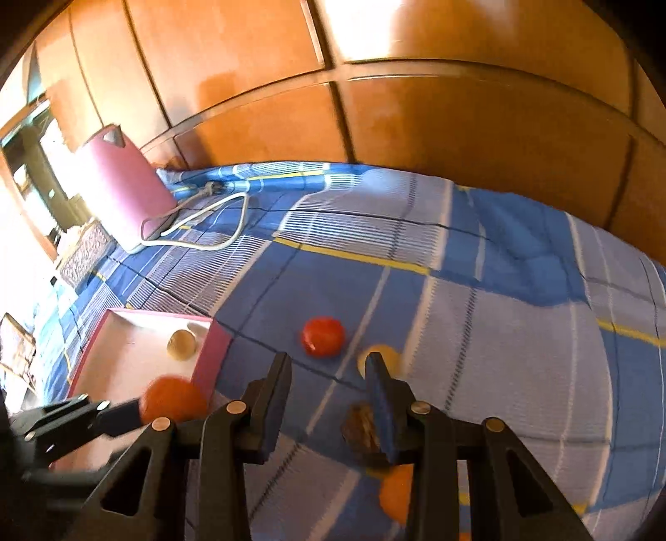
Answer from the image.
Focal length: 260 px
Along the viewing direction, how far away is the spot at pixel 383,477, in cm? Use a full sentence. The estimated depth of the spot at pixel 383,477 from the camera is 11.8 centimeters.
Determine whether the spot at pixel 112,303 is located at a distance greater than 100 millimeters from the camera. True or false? True
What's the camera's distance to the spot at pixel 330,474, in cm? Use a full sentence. The spot at pixel 330,474 has a depth from the camera of 12.6 centimeters.
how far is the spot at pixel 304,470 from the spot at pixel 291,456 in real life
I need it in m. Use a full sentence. In the real scene, the spot at pixel 291,456 and the spot at pixel 304,470 are separated by 0.013 meters, point to point.
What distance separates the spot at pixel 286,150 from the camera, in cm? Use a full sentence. The range from the camera to the spot at pixel 286,150 is 34.7 centimeters.
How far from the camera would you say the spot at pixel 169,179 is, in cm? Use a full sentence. Relative to the camera, the spot at pixel 169,179 sits at a depth of 47.5 centimeters.
